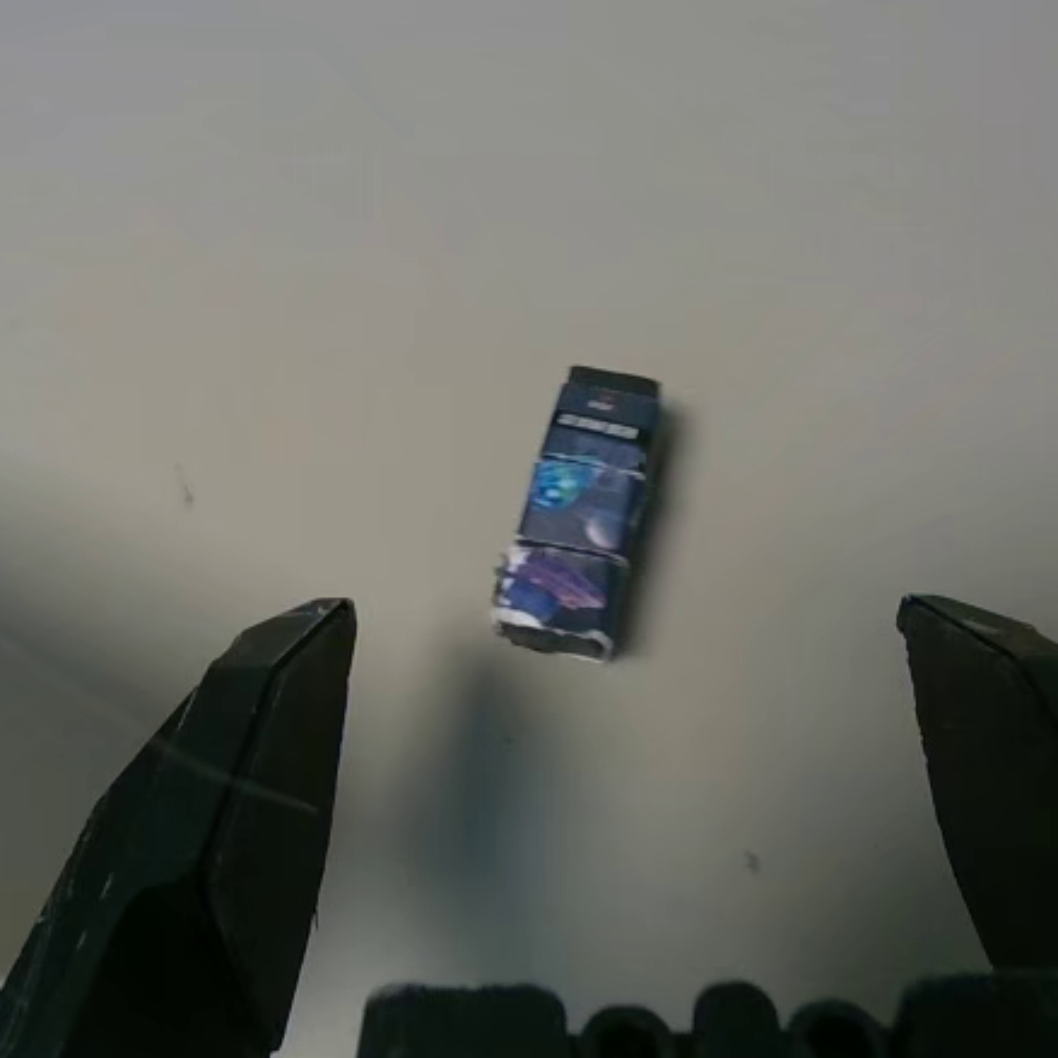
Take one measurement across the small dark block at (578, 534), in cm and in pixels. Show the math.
True size: about 4.5 cm
Opposite edges: (553, 652), (613, 371)
Size in pixels = sqrt((613 - 553)^2 + (652 - 371)^2) = 287 px
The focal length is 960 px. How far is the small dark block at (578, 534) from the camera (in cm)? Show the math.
Distance from the camera = focal length * true size / size in pixels = 960 * 4.5 / 287 = 15.1 cm
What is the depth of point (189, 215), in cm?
19.0
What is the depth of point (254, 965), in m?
0.08
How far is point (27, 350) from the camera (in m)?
0.18
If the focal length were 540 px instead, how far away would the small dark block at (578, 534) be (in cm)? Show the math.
Distance from the camera = focal length * true size / size in pixels = 540 * 4.5 / 287 = 8.5 cm
